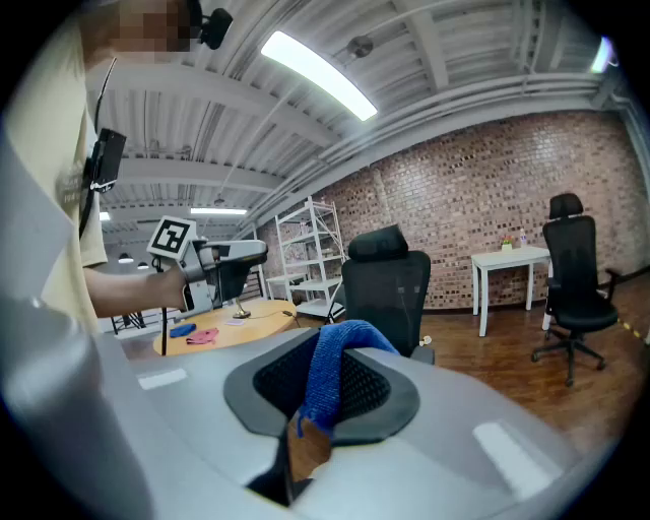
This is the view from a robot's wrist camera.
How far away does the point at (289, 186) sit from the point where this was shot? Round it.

287 centimeters.

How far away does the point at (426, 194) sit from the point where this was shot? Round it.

172 centimeters.

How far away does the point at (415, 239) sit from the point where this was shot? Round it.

188 centimeters.

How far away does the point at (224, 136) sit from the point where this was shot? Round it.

163 centimeters.

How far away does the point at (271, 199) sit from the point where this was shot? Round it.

330 centimeters.

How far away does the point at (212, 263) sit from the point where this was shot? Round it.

20 centimeters.

